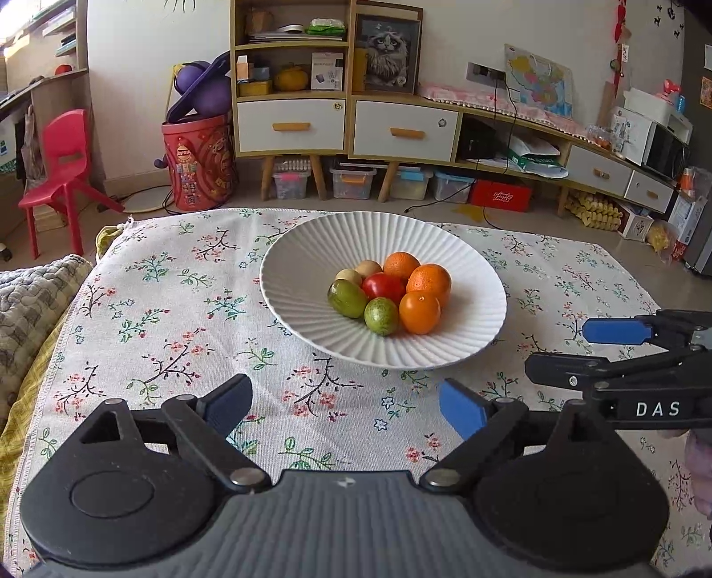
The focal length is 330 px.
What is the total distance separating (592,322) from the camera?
0.17 metres

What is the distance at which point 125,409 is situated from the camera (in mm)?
82

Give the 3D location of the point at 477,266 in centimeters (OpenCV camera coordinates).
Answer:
(12.4, -3.5, 29.7)

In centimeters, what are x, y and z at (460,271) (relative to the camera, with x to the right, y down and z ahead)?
(10.9, -3.1, 30.3)

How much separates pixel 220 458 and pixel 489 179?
137.0 cm

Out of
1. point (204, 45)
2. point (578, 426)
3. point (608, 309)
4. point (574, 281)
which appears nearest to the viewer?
point (578, 426)

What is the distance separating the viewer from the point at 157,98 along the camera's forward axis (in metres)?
1.01

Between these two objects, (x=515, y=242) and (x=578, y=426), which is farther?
(x=515, y=242)

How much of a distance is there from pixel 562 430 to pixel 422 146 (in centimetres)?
114.2

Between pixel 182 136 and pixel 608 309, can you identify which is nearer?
pixel 608 309

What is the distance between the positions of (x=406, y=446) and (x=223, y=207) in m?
1.15

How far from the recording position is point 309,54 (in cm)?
92.3

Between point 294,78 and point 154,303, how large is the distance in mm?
1032

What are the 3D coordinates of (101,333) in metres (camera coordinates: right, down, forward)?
(-0.219, 0.026, 0.237)

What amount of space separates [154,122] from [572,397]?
1567mm

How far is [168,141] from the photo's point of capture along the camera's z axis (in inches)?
36.78

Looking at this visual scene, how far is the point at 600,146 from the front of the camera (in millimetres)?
1009

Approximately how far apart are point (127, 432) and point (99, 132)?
167.1cm

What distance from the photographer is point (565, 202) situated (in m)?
1.22

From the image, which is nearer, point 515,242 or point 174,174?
point 515,242

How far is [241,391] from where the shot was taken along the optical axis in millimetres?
135

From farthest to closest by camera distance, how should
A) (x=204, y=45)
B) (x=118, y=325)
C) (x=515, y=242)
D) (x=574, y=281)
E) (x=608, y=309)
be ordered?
1. (x=204, y=45)
2. (x=515, y=242)
3. (x=574, y=281)
4. (x=608, y=309)
5. (x=118, y=325)

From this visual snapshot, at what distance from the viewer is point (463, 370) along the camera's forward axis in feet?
0.80
